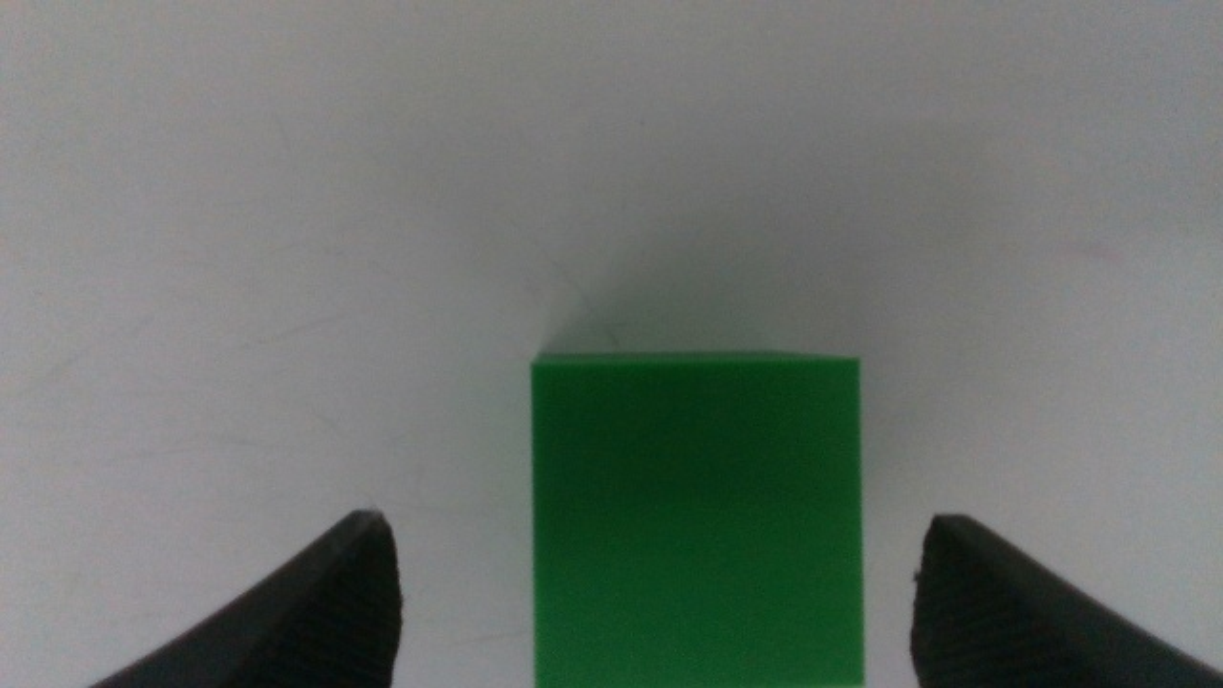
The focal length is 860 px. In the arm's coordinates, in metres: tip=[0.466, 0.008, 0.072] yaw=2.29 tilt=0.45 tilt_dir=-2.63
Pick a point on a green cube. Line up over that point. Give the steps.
Green cube: pixel (696, 516)
Where the gripper would land: (646, 573)
Gap right in the image ≈ 0.007 m
Gap up in the image ≈ 0.008 m
Image right, in the arm's axes = (cos(yaw), sin(yaw)) = (cos(2.29), sin(2.29)) = (-0.659, 0.752)
Image up, in the arm's axes = (-sin(yaw), cos(yaw)) = (-0.752, -0.659)
Move = gap right * image right + gap up * image up = 0.007 * (-0.659, 0.752) + 0.008 * (-0.752, -0.659) = (-0.011, 0.000) m
New position = tip + move = (0.466, 0.008) + (-0.011, 0.000) = (0.455, 0.008) m
Length of the move = sqrt((-0.011)^2 + 0.000^2) = 0.011 m
Lined up before the move (within 0.02 m)? 0.011 < 0.02, so yes
